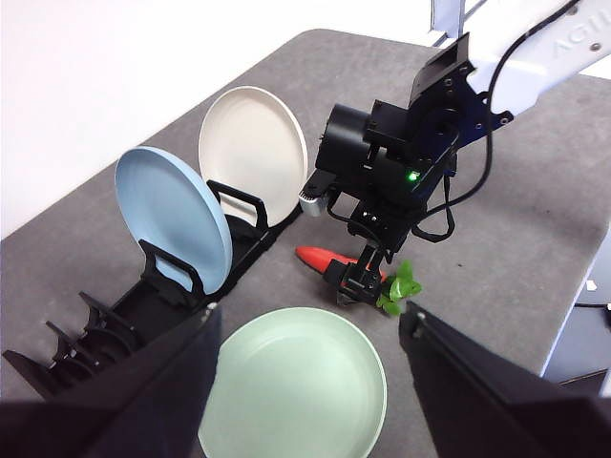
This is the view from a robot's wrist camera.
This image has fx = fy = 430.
From the hand's current position, the carrot seen at [320, 259] is to the right.
From the hand's current position, the green plate seen at [297, 383] is to the left.
In the wrist view, the vertical jog that puts the tool tip in line with the green plate seen at [297, 383] is 25.6 cm down.
The axial distance from the jaws to the carrot seen at [320, 259] is 41.1 cm.
The fingertips would come level with the green plate seen at [297, 383] after a forward move of 27.6 cm.
